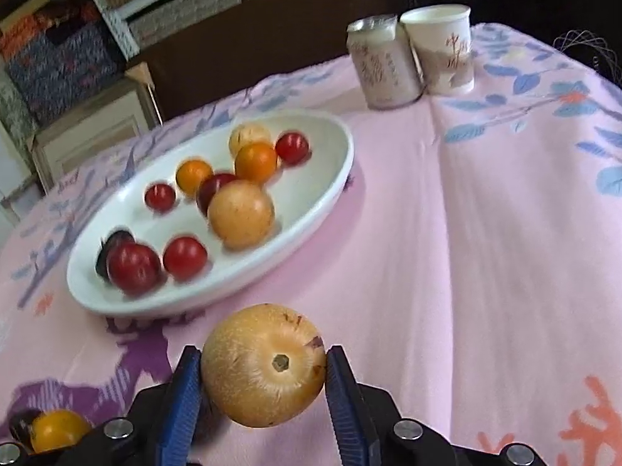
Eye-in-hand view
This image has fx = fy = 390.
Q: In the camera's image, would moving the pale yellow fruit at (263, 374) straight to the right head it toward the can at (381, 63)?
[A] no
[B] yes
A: B
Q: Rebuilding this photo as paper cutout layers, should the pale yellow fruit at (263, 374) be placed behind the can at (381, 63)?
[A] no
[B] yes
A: A
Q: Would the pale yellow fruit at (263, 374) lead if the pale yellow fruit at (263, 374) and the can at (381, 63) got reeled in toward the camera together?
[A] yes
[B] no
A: A
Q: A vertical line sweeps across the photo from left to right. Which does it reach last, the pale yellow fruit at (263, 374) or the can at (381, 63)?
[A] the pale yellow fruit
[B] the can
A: B
